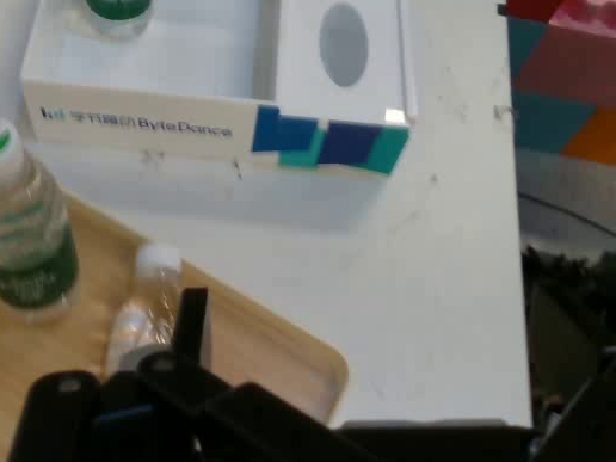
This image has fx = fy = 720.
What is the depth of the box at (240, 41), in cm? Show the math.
Actual size ≈ 29.5 cm
Endpoints: (35, 21), (409, 58)
Apparent size = sqrt((409 - 35)^2 + (58 - 21)^2) = 376 px
Distance from the camera = focal length * actual size / apparent size = 720 * 29.5 / 376 = 56.5 cm
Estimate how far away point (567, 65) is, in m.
1.230
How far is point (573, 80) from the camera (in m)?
1.260
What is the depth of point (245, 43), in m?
0.668
